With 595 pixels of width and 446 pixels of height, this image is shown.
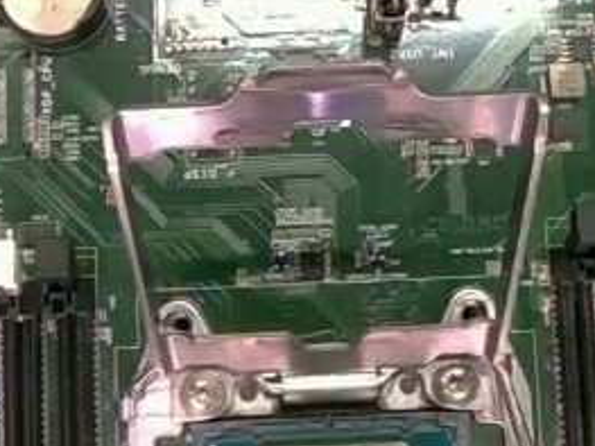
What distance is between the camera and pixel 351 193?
0.174 m

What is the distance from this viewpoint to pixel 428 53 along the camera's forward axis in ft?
0.580

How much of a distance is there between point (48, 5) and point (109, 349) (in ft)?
0.220

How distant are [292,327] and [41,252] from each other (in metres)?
0.049

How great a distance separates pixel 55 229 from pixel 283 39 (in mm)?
58

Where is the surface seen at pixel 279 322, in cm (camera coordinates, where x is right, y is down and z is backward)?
(-0.3, 1.9, -17.2)

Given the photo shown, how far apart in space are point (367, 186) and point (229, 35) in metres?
0.041

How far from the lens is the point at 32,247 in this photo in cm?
17.3

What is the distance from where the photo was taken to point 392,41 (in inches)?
6.97

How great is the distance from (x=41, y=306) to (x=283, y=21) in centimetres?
7.2

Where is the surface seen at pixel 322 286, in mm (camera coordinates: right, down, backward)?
(5, 12, -173)

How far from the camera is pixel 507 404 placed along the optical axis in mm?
169

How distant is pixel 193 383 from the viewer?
0.543 feet

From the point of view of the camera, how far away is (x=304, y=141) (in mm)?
175

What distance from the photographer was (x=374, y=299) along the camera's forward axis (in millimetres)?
173

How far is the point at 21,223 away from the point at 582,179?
0.359 feet

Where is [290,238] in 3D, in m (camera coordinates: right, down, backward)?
(-0.001, 0.003, -0.174)

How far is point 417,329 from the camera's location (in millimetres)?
171
